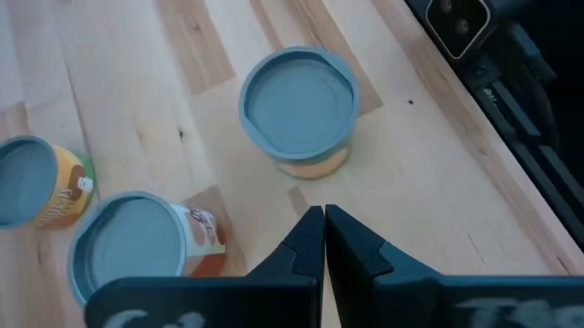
Q1. Give me the direct distance from the blue-lid can seen at (299, 100) to pixel (373, 57).
A: 16.8 cm
B: 8.8 cm
A1. B

Q2. Give me the direct distance from pixel (216, 253) to pixel (454, 88).
A: 12.2 cm
B: 19.3 cm
A2. B

Q3. Give me the direct distance from pixel (388, 165) to pixel (203, 219).
A: 5.7 cm
B: 27.2 cm
C: 2.6 cm
D: 12.4 cm
A3. D

Q4. Give me the direct distance from pixel (460, 203) to pixel (196, 66).
A: 21.7 cm
B: 14.7 cm
C: 10.0 cm
D: 31.9 cm
A4. A

Q5. Which one is deeper in the image, pixel (388, 165) or the blue-lid can seen at (299, 100)?
A: pixel (388, 165)
B: the blue-lid can seen at (299, 100)
A5. A

